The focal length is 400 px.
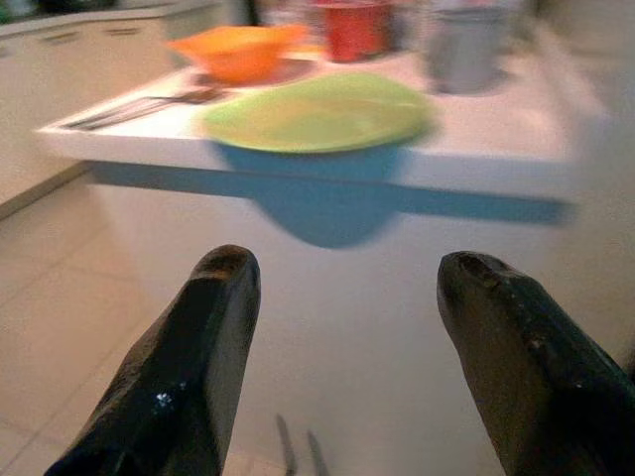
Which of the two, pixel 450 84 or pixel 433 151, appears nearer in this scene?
pixel 433 151

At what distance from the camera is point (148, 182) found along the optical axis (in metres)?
0.472

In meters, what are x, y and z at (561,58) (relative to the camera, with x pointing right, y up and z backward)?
(0.241, 0.173, -0.394)

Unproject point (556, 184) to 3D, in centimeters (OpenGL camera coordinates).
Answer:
(17.4, 3.5, -29.0)

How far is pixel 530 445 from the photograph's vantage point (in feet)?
0.213

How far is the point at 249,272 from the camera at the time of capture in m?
0.092

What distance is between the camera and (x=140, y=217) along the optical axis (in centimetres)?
51.6

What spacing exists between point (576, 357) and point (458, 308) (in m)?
0.032

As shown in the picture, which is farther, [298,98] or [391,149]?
[298,98]

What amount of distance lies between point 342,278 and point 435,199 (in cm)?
14.6

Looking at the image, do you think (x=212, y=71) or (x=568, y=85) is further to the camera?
(x=212, y=71)

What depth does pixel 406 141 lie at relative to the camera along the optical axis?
0.333 meters

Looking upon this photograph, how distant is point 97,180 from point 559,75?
1.723 ft

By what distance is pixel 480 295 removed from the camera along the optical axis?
0.080m

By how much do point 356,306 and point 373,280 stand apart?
0.052 m

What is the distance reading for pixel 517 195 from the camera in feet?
1.032

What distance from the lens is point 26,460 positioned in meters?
0.916

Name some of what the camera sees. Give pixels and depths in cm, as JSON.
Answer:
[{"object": "green dish", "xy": [317, 111], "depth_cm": 41.0}]
